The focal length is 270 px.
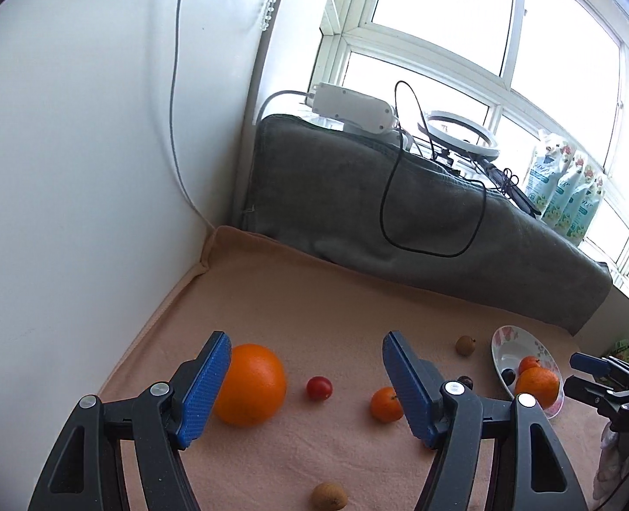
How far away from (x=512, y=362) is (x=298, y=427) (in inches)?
13.55

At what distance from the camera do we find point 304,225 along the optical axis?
15.57 inches

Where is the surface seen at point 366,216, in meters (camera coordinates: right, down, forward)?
(0.071, -0.053, 0.362)

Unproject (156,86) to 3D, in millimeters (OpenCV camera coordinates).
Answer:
(-115, -127, 143)

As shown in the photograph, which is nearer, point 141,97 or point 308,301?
point 141,97

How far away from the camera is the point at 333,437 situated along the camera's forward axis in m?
0.198

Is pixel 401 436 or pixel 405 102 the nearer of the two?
pixel 401 436

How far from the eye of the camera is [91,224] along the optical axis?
5.12 inches

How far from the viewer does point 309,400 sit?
8.93 inches

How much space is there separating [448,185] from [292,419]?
0.332m

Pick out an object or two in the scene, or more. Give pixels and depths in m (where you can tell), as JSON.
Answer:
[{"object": "brown longan", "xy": [329, 496]}, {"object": "ring light", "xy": [461, 134]}, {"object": "white wall", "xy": [73, 172]}, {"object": "cherry tomato", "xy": [319, 387], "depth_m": 0.222}, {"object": "mandarin", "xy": [384, 405], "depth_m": 0.217}]

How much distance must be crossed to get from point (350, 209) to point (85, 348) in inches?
13.58

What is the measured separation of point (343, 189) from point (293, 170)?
7.3 cm

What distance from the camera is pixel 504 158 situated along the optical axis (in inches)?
36.73

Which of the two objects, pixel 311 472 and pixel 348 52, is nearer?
pixel 311 472

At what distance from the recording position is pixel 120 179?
0.147 meters

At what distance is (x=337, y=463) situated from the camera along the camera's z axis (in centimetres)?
17.6

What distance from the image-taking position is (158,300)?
0.824 feet
